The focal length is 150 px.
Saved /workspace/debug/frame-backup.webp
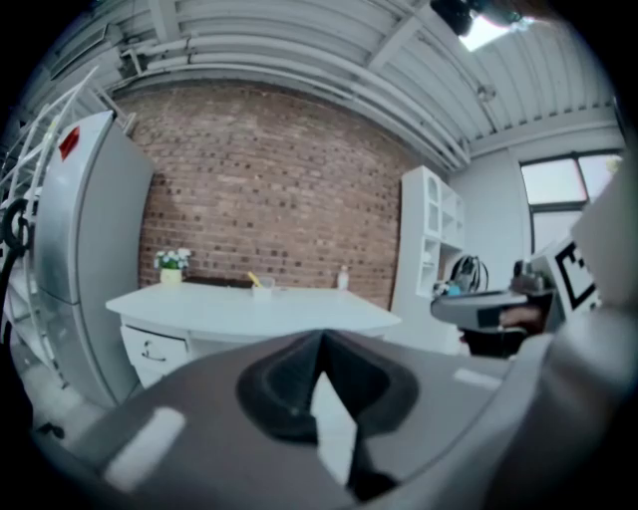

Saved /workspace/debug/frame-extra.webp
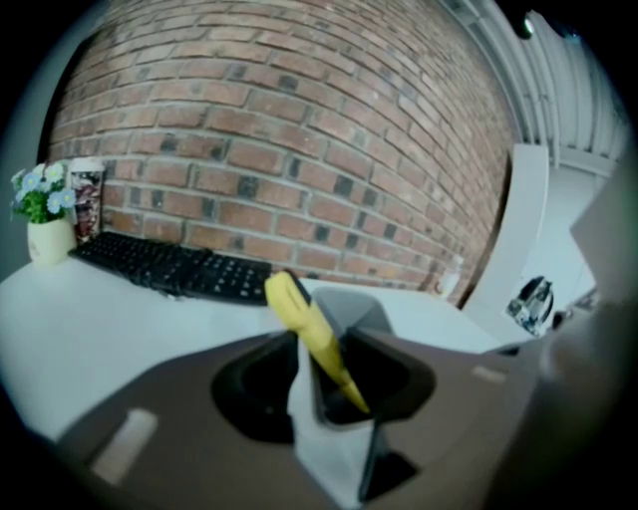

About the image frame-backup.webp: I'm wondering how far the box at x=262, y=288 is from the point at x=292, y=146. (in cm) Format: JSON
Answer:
{"answer_cm": 103.8}
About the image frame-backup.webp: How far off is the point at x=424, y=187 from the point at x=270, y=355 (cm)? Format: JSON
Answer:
{"answer_cm": 153.1}
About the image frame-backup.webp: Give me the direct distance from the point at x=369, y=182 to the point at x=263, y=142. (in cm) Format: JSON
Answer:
{"answer_cm": 93.9}
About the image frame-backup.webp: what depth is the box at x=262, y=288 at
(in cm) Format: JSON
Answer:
{"answer_cm": 68.3}
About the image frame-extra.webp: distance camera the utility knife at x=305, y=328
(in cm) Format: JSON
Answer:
{"answer_cm": 8.3}
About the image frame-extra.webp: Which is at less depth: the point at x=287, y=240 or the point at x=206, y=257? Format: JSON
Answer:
{"answer": "point at x=206, y=257"}
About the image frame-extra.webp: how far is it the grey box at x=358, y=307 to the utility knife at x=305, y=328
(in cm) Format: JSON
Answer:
{"answer_cm": 10.3}
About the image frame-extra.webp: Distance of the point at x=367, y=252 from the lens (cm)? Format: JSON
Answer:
{"answer_cm": 39.3}
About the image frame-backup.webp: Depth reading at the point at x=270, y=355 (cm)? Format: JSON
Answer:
{"answer_cm": 6.2}
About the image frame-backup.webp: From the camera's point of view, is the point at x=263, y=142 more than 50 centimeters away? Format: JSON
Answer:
{"answer": true}
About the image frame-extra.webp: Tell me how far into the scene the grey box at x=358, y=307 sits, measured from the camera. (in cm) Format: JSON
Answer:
{"answer_cm": 16.9}
